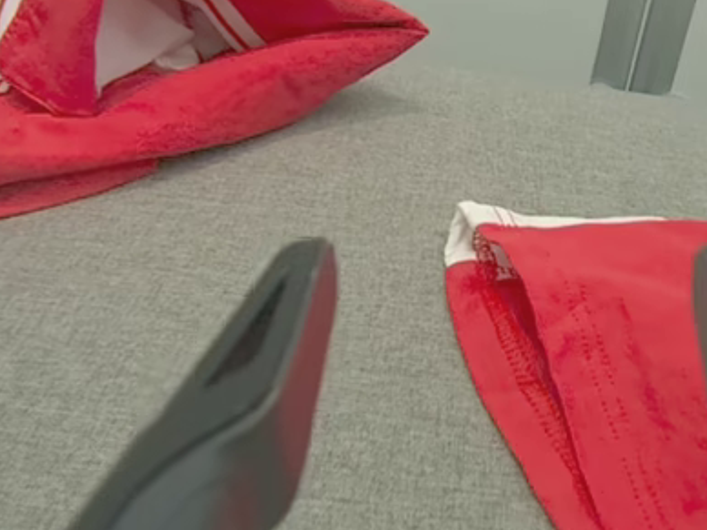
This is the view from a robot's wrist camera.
Q: Depth to pixel (x=124, y=199), please. Answer in a sentence.
A: The camera is 32.6 cm from pixel (x=124, y=199).
Q: Pixel (x=31, y=181) and pixel (x=361, y=97): which is further from the camera? Answer in a sentence.
A: Pixel (x=361, y=97) is farther.
Q: Which has the larger distance to the camera, pixel (x=383, y=170) or pixel (x=2, y=290)? Answer in a sentence.
A: I think pixel (x=383, y=170).
Q: Of pixel (x=117, y=283) and pixel (x=81, y=70), which one is farther from the camera? Tell me briefly.
A: Pixel (x=81, y=70), I'd say.
Q: Distance between pixel (x=2, y=290) and pixel (x=117, y=283) please
Tell me briefly.
A: Best guess: 3.3 cm.
